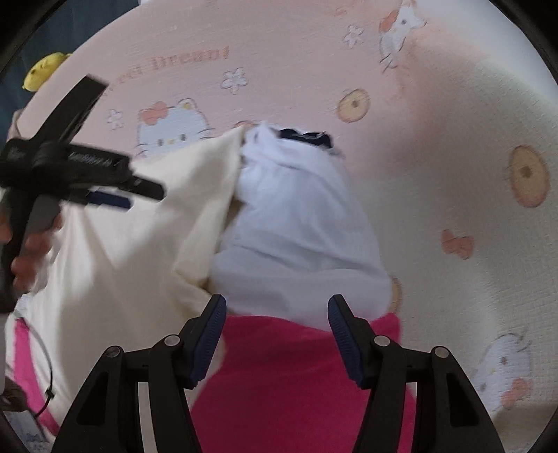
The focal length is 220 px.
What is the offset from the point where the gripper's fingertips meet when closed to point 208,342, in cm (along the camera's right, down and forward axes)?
(-3.1, 1.0, -4.8)

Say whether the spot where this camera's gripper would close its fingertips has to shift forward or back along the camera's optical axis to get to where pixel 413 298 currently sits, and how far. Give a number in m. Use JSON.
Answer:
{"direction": "forward", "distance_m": 0.099}

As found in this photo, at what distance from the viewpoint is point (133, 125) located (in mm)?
360

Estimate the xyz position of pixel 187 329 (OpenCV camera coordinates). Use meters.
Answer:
(-0.039, 0.040, 0.080)

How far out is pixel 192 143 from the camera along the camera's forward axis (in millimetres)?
410

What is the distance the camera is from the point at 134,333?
9.35 inches

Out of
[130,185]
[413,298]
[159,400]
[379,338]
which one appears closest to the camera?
[159,400]

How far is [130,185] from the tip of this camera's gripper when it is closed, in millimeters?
156

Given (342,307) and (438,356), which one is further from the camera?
(342,307)

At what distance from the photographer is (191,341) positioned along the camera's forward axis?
0.238 ft

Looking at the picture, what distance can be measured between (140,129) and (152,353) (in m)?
0.501

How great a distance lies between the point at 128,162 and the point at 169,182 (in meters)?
0.229

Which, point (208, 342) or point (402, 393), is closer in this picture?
point (402, 393)

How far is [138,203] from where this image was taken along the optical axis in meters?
0.348

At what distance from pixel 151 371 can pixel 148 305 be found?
25.6cm

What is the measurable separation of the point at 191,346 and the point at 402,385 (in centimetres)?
7.6

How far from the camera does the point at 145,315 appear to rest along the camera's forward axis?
249 mm

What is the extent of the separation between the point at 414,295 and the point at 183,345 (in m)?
0.268

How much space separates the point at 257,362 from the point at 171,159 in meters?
0.408

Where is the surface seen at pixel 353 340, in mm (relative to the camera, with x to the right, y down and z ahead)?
(30, 41, 74)

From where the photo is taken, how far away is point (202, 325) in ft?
0.276

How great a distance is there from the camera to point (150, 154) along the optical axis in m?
0.415

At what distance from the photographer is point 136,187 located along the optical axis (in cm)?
16.2

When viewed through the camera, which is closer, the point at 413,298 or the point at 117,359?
the point at 117,359

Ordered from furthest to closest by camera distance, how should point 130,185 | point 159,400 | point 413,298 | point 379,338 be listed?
point 413,298 → point 130,185 → point 379,338 → point 159,400

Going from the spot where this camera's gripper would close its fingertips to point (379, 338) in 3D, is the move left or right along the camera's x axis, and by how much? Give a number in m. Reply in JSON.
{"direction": "right", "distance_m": 0.039}

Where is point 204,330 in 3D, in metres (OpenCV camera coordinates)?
(-0.031, 0.040, 0.082)
